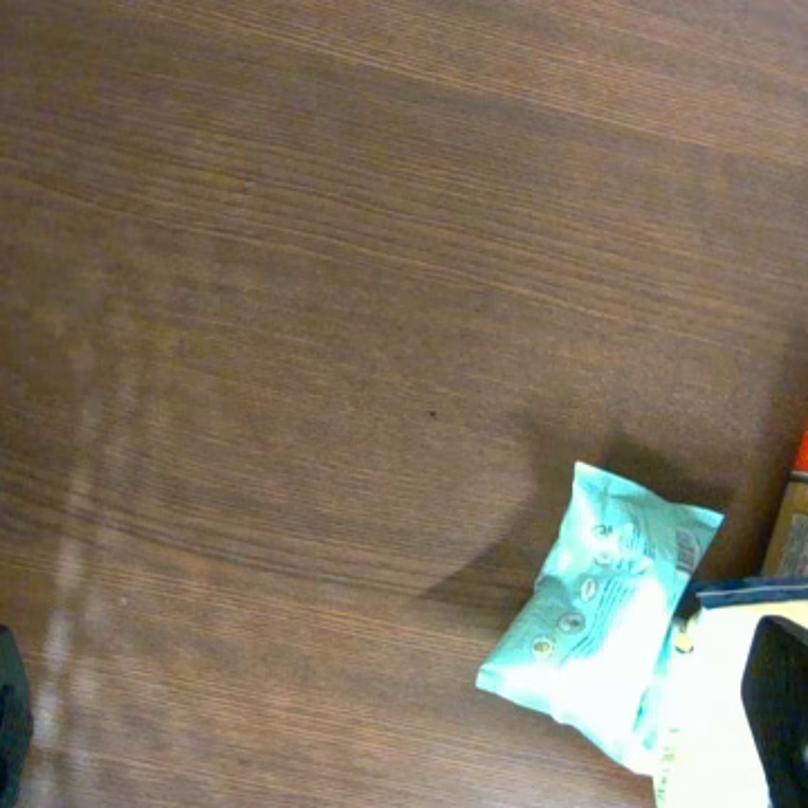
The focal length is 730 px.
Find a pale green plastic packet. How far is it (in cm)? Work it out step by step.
Position in the image: (575, 660)
Opposite edges: (564, 724), (669, 503)
Size in the image = sqrt((669 - 564)**2 + (724 - 503)**2) = 245 px
Physical size ~ 11.6 cm
Distance = focal length * physical size / size in the image = 730 * 11.6 / 245 = 34.6 cm
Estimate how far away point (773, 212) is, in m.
0.395
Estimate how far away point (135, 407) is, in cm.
37.0
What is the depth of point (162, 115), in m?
0.379
